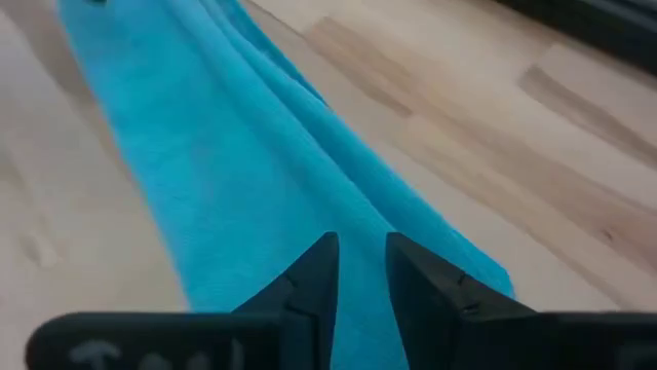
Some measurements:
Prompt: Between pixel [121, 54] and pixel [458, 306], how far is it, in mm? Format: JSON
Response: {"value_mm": 240}

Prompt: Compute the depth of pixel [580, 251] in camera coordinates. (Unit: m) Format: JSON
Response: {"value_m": 0.136}

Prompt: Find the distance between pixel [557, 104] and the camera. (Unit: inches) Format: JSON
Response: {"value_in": 6.6}

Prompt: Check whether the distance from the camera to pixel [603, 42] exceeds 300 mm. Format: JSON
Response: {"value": false}

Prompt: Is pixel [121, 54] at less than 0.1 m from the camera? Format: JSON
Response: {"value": false}

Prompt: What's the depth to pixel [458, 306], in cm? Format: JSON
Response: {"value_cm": 6.0}

